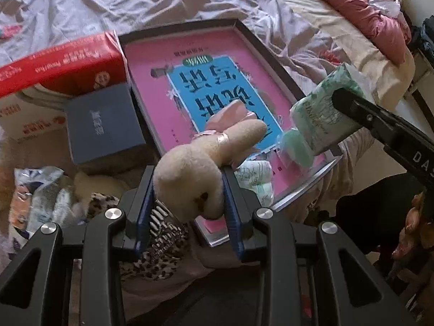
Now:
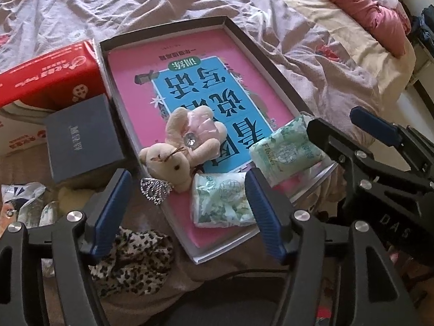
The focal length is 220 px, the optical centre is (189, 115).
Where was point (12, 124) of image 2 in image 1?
[29, 108]
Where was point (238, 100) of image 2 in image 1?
[247, 97]
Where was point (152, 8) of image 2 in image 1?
[166, 6]
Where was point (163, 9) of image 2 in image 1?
[176, 8]
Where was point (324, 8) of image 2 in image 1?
[327, 15]
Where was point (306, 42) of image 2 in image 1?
[311, 47]
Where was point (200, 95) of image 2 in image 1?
[213, 91]
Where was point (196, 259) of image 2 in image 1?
[211, 243]
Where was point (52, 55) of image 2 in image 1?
[74, 44]
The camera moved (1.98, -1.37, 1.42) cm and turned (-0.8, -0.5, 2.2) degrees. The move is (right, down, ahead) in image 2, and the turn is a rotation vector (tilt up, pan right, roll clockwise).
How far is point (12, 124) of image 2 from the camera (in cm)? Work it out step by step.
In image 1: (29, 108)
Lens distortion: too large to triangulate
Depth ≈ 18.3 cm
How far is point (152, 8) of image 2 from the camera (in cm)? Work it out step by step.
In image 1: (166, 6)
Lens distortion: too large to triangulate
Depth ≈ 37.2 cm
